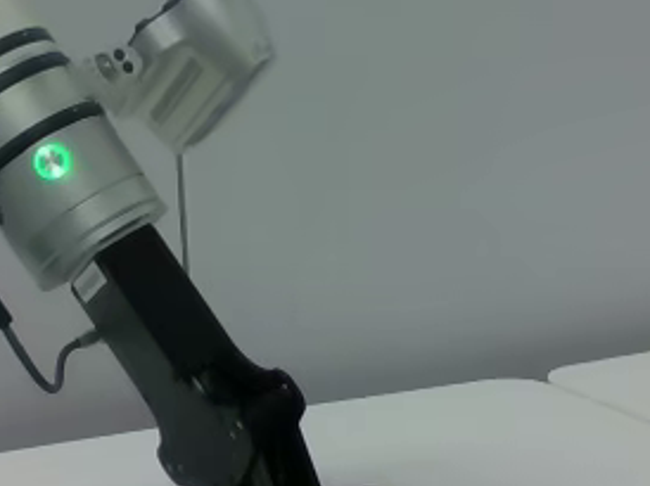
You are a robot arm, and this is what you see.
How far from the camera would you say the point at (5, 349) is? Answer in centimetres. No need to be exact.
Maybe 85 cm.
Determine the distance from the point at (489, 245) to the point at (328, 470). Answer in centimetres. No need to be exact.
I'd say 27 cm.
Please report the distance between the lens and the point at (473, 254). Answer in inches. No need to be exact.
I'd say 38 in.
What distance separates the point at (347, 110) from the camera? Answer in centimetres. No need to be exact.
Estimated at 91 cm.
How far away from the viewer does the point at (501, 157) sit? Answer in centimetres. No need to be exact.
Estimated at 96 cm.
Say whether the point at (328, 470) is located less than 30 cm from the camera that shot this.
no
